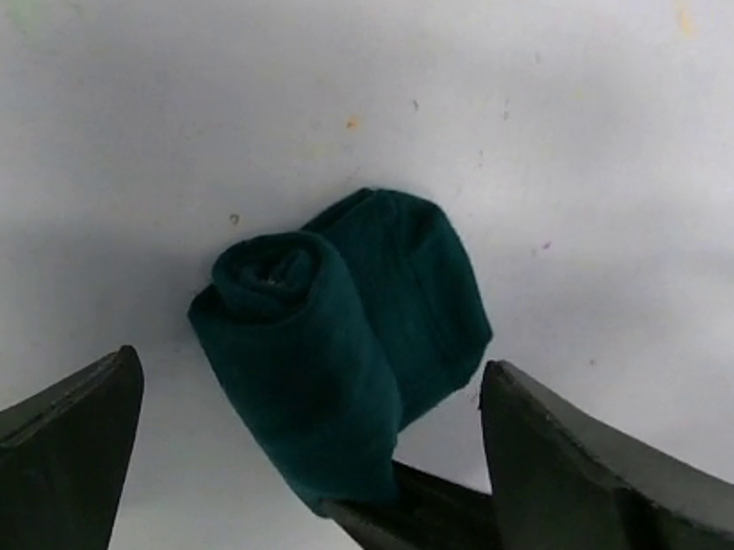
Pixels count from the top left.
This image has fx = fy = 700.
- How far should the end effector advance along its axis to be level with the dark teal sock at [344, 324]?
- 29 millimetres
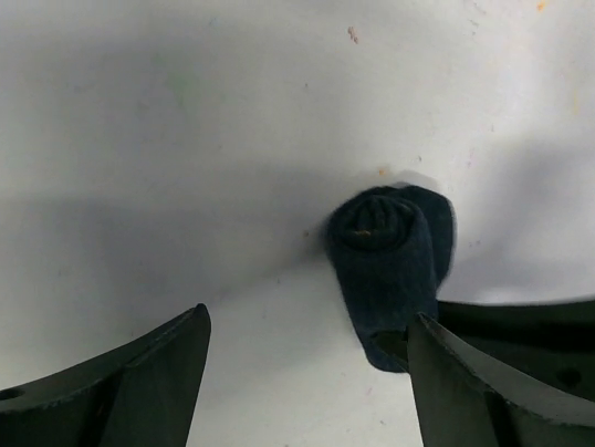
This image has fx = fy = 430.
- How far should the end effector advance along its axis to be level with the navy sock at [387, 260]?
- 31 millimetres
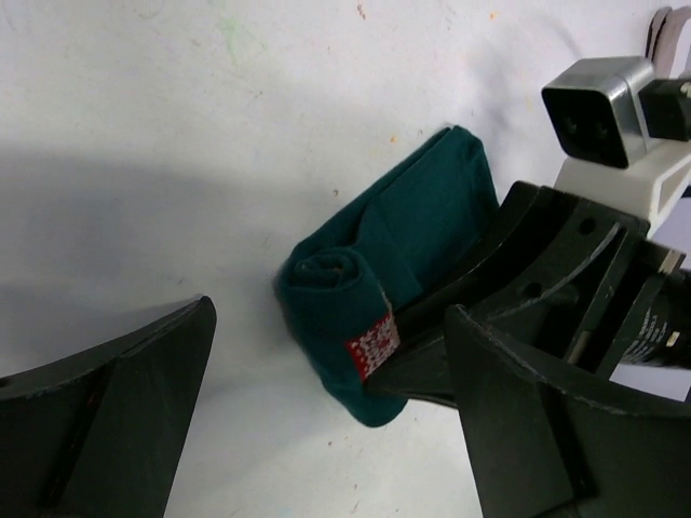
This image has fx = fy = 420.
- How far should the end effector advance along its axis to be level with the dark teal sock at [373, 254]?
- 45 millimetres
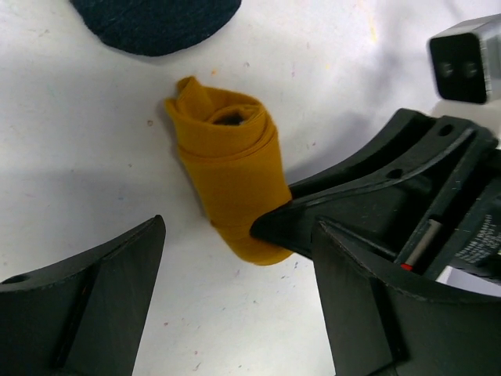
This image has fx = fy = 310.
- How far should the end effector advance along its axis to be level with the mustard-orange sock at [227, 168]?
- 16 millimetres
